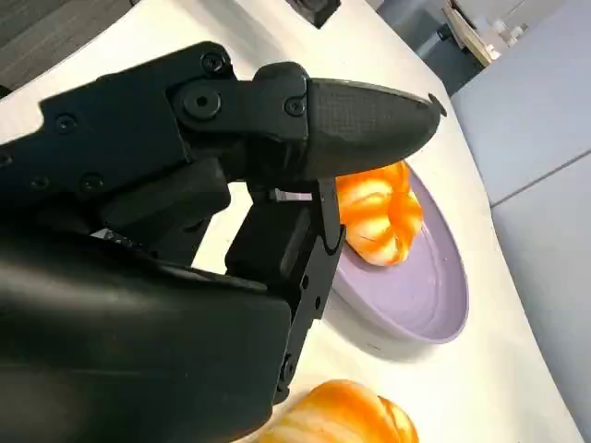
Check if point (349, 198) is closer to camera than point (221, 243). True or false? false
Give me the range from the camera to point (244, 199). Tell me briefly. Close to 22cm.
Report the point-to-point distance between point (349, 198) and point (244, 199). Tell me briefly. Estimated: 6cm.
